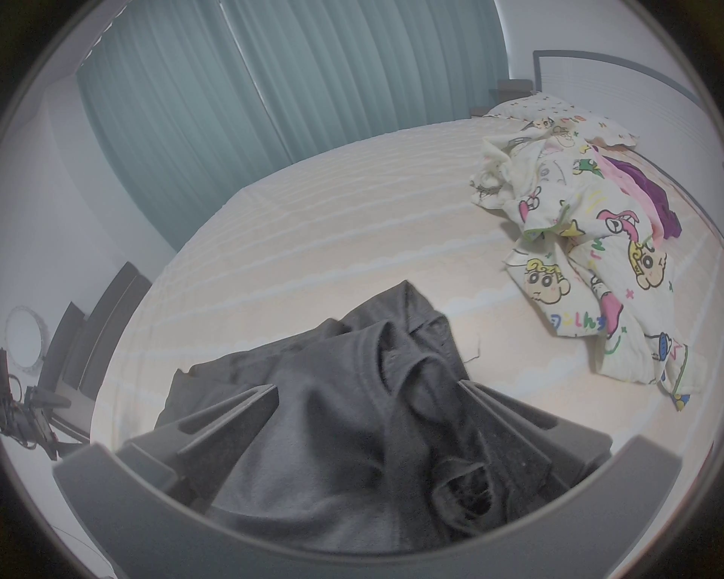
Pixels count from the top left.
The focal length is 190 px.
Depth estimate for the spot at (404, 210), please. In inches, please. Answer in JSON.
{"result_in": 10.8}

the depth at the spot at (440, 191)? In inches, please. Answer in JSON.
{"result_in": 11.3}

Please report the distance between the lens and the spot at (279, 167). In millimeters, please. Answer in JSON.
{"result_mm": 1227}

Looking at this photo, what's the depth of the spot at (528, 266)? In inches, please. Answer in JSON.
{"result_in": 5.4}

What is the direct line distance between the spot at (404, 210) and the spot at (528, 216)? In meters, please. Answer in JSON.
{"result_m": 0.174}

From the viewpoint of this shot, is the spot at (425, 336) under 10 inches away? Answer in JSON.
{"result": true}

